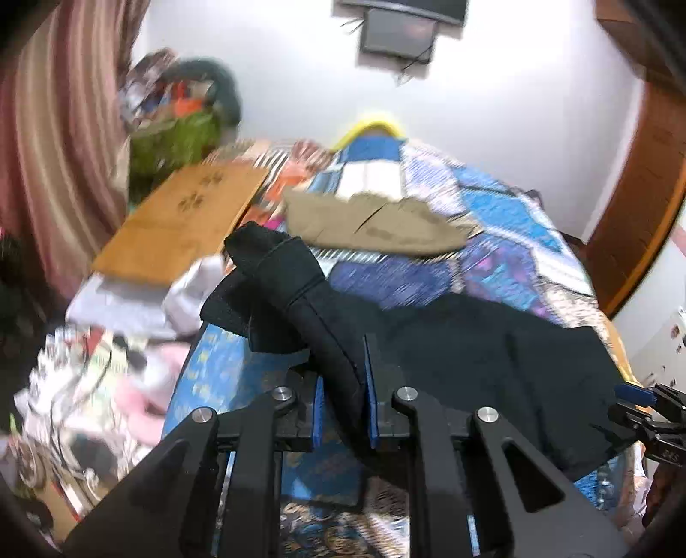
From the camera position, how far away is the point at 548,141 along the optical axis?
4.136 ft

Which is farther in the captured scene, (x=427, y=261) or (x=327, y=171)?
(x=327, y=171)

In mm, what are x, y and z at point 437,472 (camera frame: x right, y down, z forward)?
(22, 46, 47)

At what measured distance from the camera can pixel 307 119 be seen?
4.584 feet

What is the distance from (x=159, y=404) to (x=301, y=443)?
0.35 m

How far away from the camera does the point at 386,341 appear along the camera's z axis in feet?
0.82

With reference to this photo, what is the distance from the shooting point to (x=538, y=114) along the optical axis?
3.770 ft

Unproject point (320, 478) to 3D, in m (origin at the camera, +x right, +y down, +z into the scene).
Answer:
(-0.018, 0.154, 0.158)

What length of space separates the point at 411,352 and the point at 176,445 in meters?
0.22

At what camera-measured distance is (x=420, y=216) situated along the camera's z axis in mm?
519

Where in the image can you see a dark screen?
(398, 25)

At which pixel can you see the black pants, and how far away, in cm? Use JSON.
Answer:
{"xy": [471, 343], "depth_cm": 24.0}

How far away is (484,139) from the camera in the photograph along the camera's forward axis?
54.22 inches

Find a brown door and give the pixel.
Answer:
(643, 171)

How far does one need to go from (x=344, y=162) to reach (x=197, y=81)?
1.18 metres

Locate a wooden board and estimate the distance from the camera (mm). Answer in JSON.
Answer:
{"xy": [179, 223], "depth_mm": 510}

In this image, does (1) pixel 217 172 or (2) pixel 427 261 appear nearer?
(2) pixel 427 261

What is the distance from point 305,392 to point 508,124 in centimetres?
191.3

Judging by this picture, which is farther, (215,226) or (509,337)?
(215,226)

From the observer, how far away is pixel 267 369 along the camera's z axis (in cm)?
22.1

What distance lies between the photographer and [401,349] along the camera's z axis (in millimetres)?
246
